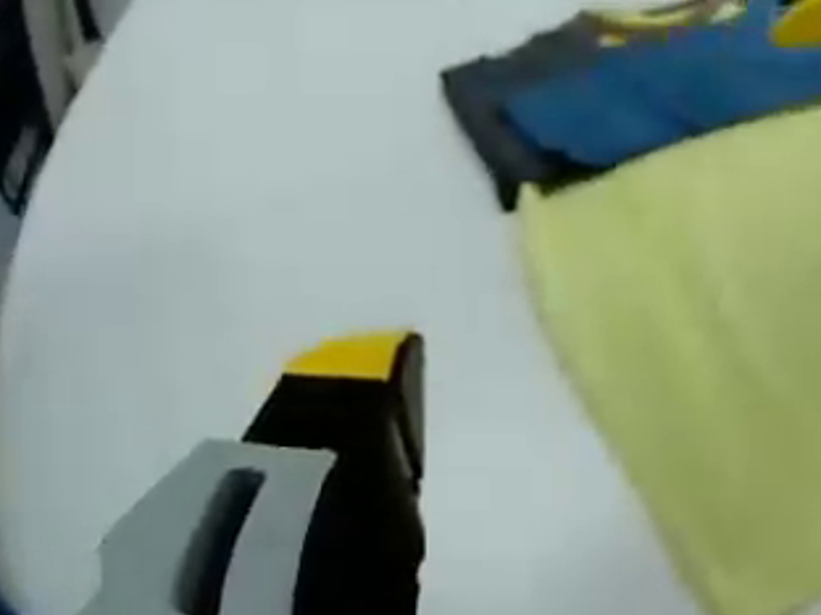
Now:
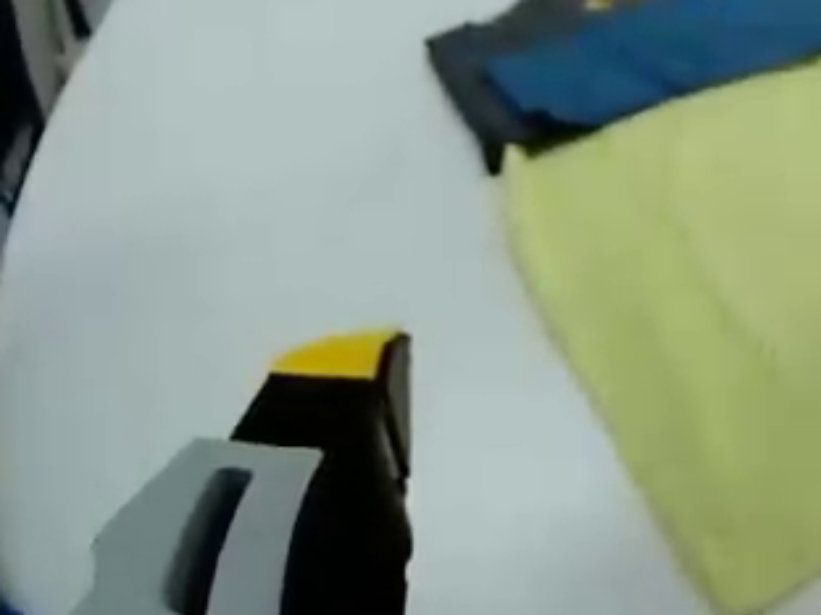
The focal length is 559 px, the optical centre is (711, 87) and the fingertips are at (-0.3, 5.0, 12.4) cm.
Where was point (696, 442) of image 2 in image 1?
[700, 464]
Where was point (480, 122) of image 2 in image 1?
[494, 156]
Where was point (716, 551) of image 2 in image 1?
[720, 568]
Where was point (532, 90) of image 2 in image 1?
[548, 126]
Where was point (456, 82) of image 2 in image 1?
[471, 116]
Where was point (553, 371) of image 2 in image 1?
[565, 402]
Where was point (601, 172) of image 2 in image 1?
[616, 211]
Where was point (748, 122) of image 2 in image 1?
[759, 163]
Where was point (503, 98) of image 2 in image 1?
[519, 133]
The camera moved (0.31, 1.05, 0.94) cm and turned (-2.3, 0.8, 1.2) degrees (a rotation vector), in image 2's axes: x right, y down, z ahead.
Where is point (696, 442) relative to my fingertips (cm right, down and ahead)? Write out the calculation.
Same point in image 1: (700, 464)
Lens distortion: too large to triangulate
Estimated depth ≈ 17.9 cm
Right of the camera ≈ -0.6 cm
Down from the camera ≈ 13.4 cm
Offset = (right, down, depth) − fingertips = (-0.6, 13.4, 17.9) − (-0.3, 5.0, 12.4) = (-0.3, 8.4, 5.5) cm
Would the fingertips close on that exact spot? no
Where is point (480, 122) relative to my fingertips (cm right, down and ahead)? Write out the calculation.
Same point in image 1: (494, 156)
Lens distortion: too large to triangulate
Estimated depth ≈ 30.3 cm
Right of the camera ≈ -13.4 cm
Down from the camera ≈ 2.0 cm
Offset = (right, down, depth) − fingertips = (-13.4, 2.0, 30.3) − (-0.3, 5.0, 12.4) = (-13.1, -3.0, 17.9) cm
Would the fingertips close on that exact spot? no
